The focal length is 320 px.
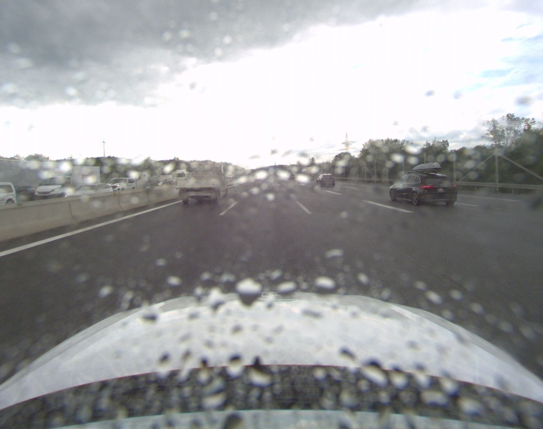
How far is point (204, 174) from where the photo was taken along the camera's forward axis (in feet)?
54.7

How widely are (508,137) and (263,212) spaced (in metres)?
86.5

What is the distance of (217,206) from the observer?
1548 cm

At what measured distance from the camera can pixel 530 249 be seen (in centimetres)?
621

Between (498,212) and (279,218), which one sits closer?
(279,218)

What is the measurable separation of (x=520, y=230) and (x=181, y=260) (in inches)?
323

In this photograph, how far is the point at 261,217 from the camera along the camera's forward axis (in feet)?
37.1

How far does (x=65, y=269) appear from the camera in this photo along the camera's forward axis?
5.34 metres

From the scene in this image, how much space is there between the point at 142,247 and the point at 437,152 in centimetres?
8560

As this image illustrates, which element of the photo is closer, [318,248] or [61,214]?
[318,248]

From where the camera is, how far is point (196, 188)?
583 inches

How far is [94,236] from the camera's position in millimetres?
8209

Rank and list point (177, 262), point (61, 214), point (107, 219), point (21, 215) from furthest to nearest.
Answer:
point (107, 219) → point (61, 214) → point (21, 215) → point (177, 262)

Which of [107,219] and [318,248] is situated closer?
[318,248]

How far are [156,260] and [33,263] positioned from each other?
7.11ft

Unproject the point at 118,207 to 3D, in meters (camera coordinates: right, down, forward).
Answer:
(-6.85, -0.33, 14.11)

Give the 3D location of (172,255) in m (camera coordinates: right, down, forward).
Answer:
(-1.89, 0.75, 6.09)

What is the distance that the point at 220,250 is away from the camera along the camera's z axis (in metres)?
6.44

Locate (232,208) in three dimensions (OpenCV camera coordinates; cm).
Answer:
(-185, -31, 1458)

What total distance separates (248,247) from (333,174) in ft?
111

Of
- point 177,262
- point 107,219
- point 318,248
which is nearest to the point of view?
point 177,262

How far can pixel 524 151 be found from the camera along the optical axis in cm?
5604

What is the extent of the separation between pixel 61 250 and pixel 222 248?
11.3 ft
